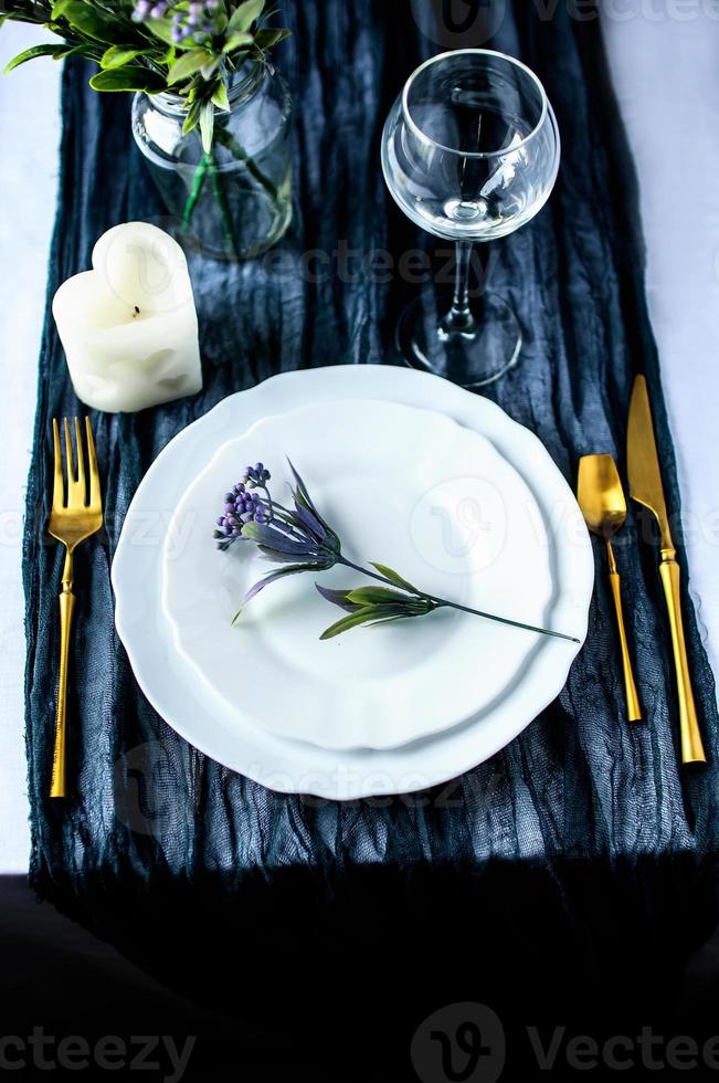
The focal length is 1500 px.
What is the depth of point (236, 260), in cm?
95.3
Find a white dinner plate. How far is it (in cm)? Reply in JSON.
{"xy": [305, 756], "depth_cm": 77.0}
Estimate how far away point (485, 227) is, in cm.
84.3
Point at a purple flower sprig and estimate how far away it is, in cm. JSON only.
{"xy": [323, 553], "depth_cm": 80.2}
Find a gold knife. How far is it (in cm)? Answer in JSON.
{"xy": [667, 568], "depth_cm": 84.8}
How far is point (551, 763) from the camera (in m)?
0.80
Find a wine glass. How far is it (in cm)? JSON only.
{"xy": [468, 195], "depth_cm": 84.4}
